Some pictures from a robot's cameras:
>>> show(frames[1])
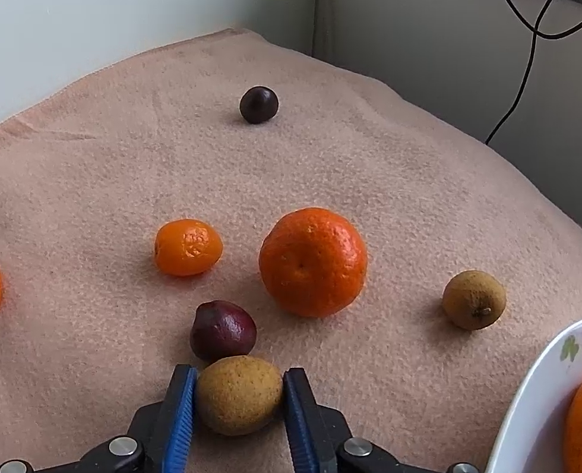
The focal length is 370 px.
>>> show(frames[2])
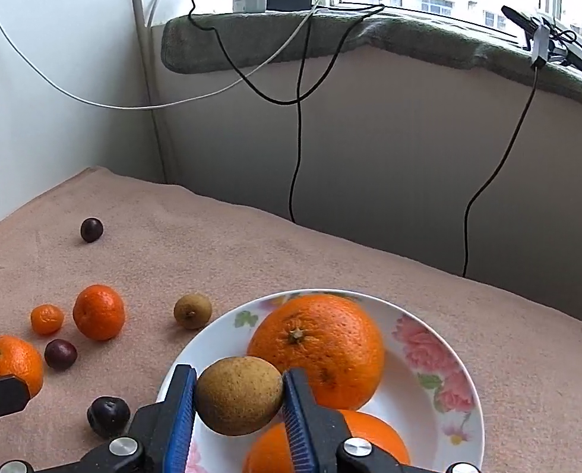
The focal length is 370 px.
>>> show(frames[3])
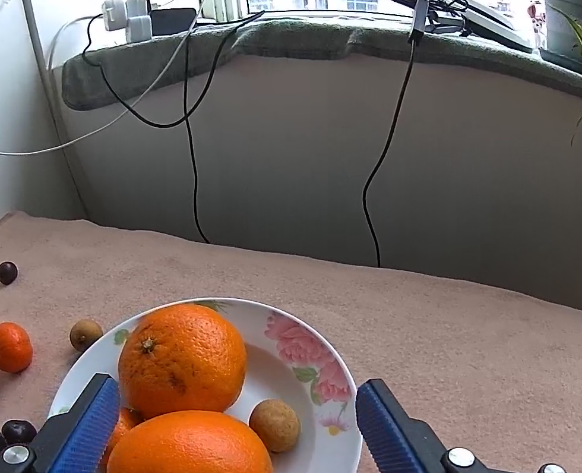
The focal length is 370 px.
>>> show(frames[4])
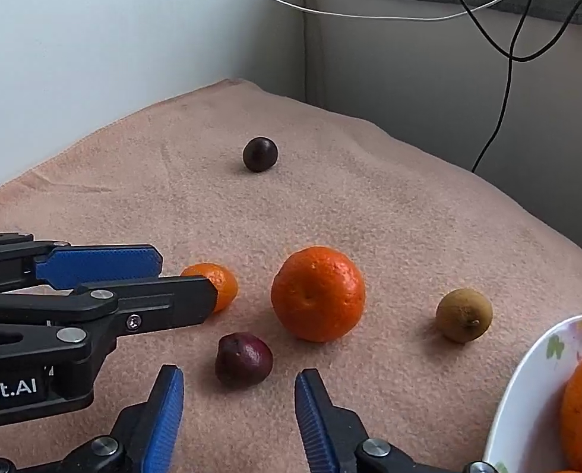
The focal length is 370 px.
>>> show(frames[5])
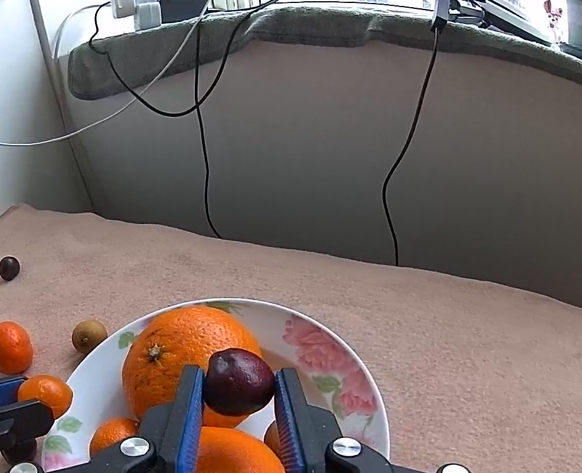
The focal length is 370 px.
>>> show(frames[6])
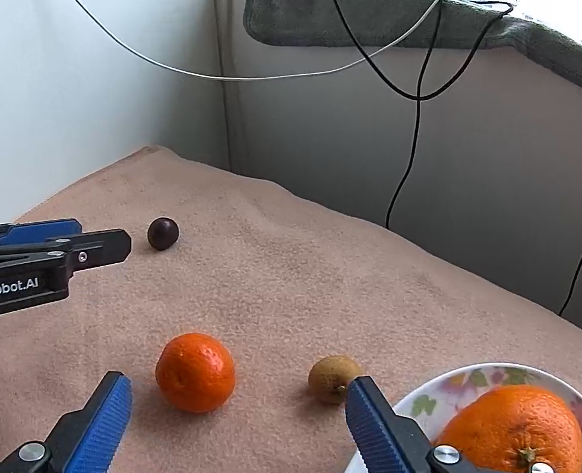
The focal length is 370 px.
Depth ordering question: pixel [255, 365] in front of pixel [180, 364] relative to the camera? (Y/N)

N

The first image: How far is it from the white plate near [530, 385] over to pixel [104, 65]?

Close to 0.356 m.

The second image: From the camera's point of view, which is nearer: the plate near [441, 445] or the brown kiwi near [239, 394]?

That's the brown kiwi.

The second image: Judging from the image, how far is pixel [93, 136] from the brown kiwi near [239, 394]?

Estimated: 0.495 m.

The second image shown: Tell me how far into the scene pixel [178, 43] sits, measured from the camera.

The depth is 0.453 m.

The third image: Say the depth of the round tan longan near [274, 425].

0.171 m.

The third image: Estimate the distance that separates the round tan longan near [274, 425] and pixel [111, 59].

About 0.476 m, straight-line.

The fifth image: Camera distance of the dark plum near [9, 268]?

0.290 m, roughly.

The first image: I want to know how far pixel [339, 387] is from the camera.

That's 0.125 m.

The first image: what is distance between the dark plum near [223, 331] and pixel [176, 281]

About 0.040 m, straight-line.

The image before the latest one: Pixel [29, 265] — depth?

I'd estimate 0.309 m.

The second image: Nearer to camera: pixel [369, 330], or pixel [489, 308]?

Pixel [369, 330] sits closer.

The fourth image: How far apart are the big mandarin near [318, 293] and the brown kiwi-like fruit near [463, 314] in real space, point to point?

It's about 0.069 m.

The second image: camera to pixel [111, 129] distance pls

0.493 m, roughly.

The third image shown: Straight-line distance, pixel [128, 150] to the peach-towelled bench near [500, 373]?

roughly 0.518 m

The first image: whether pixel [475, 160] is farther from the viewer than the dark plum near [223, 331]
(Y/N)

Y

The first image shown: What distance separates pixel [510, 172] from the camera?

0.224 m or so.

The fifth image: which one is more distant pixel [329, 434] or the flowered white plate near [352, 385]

My answer is the flowered white plate near [352, 385].

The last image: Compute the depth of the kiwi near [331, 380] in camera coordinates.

Maybe 0.169 m.

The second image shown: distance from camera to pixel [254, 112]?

0.467 m from the camera.

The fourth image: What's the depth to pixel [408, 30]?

About 0.356 m from the camera.

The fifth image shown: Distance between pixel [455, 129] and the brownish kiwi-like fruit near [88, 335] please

About 0.378 m, straight-line.

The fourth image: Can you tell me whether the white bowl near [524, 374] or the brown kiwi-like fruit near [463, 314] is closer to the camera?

The white bowl is in front.

